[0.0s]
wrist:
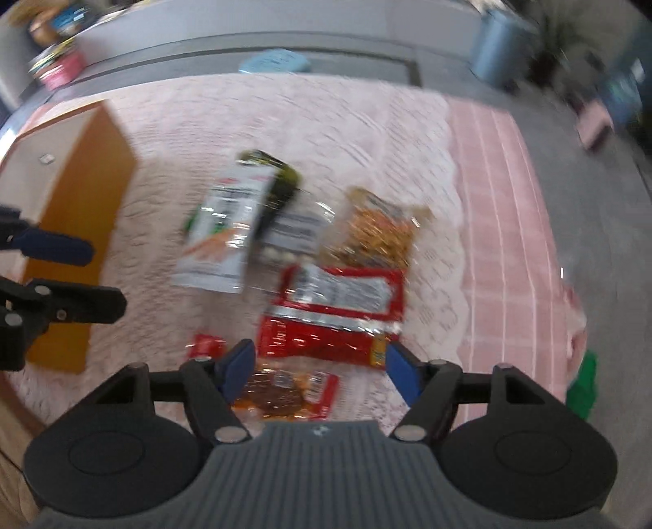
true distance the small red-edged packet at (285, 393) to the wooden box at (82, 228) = 27 cm
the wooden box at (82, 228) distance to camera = 25 cm
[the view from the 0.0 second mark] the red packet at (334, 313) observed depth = 25 cm
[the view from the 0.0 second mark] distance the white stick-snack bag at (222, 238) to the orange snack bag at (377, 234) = 15 cm
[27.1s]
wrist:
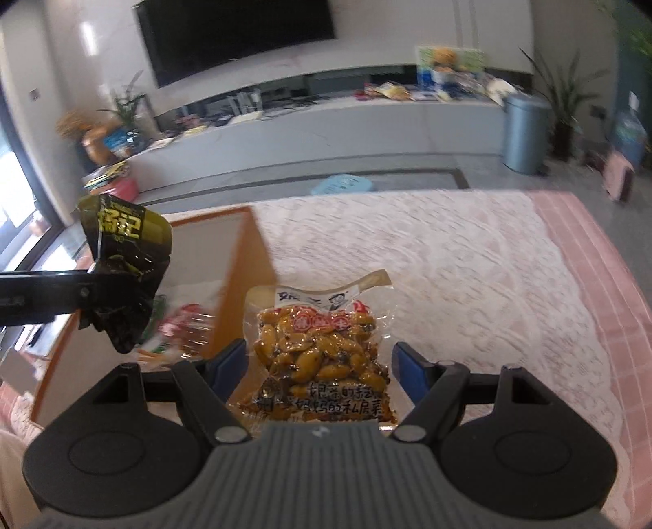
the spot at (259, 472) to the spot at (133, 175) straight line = 246 cm
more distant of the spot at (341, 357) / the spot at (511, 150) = the spot at (511, 150)
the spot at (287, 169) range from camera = 168 cm
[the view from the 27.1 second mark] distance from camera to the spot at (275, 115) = 156 cm
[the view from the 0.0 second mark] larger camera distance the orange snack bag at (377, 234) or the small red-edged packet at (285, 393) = the orange snack bag
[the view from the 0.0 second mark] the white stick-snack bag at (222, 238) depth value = 26 cm
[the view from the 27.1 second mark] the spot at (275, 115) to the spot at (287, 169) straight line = 33 cm
